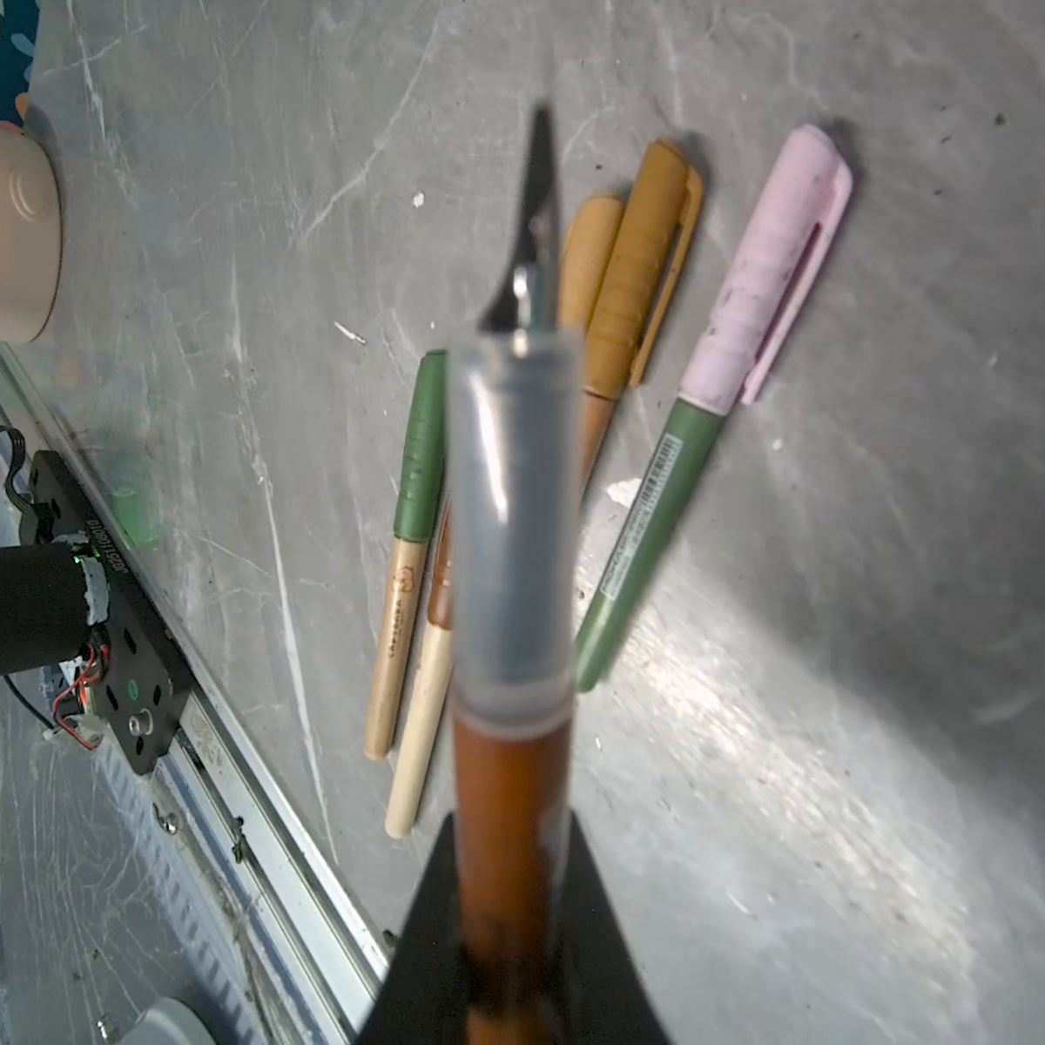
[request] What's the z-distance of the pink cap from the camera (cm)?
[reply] around 12.7 centimeters
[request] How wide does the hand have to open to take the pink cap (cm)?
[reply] around 1.8 centimeters
